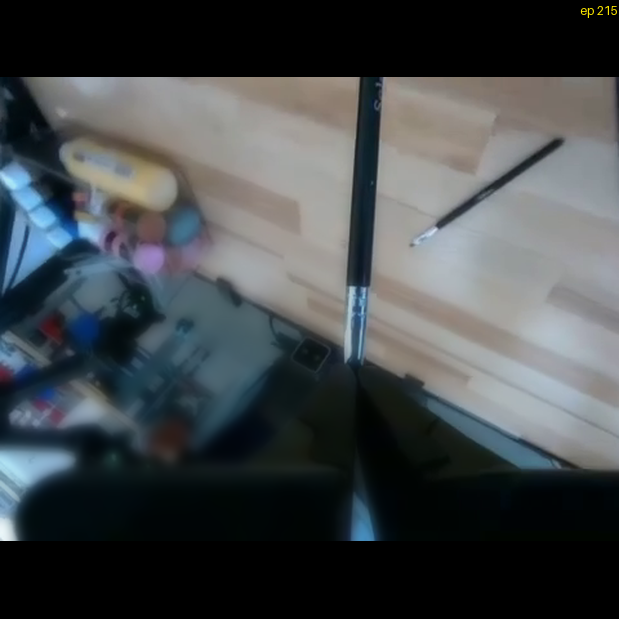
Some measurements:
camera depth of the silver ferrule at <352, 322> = 11 cm.
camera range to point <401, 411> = 8 cm.
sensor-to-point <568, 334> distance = 33 cm.
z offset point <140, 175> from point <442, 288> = 8 cm.
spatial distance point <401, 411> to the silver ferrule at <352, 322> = 4 cm.
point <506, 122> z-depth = 24 cm.
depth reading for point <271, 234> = 46 cm.
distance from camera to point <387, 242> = 37 cm.
